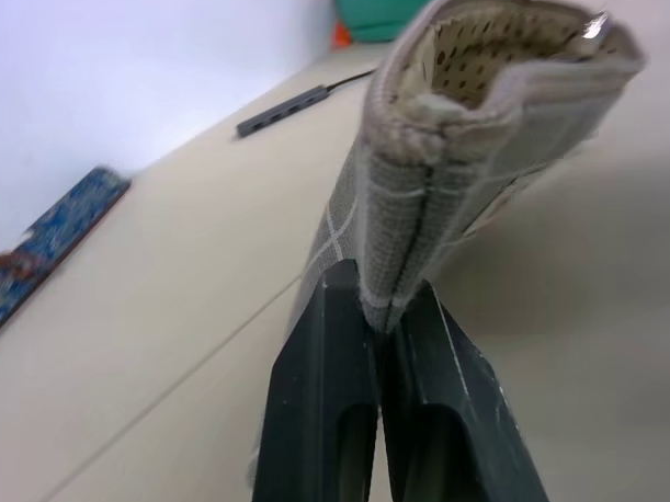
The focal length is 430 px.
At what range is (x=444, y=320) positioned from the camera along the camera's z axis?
0.215ft

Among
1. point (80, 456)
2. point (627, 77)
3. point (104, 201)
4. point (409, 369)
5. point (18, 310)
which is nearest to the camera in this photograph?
point (409, 369)

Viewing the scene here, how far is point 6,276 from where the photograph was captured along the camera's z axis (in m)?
0.375

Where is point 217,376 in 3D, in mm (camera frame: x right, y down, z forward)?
(-58, 62, 213)

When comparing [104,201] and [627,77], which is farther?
[104,201]

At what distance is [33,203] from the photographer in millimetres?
484

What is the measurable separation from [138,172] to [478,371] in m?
0.574

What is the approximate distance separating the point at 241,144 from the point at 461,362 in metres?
0.474

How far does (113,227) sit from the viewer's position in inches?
17.96

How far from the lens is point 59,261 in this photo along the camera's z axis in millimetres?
410

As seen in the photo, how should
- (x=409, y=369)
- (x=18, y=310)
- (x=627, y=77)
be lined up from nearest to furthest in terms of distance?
(x=409, y=369), (x=627, y=77), (x=18, y=310)

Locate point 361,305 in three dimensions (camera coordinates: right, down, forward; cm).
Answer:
(0.4, 0.9, 6.8)

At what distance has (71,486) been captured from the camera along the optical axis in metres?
0.193

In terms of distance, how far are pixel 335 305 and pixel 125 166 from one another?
1.801 ft

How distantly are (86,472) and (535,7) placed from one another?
0.799 ft

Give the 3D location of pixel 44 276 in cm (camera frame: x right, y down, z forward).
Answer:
(-26.5, 2.4, 39.0)

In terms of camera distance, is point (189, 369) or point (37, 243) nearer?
point (189, 369)

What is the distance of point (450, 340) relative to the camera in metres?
0.063

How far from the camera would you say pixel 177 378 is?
0.224 meters

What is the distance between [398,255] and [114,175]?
0.533m

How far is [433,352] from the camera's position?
61 mm

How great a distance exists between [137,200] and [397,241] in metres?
0.498

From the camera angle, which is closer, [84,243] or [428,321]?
[428,321]
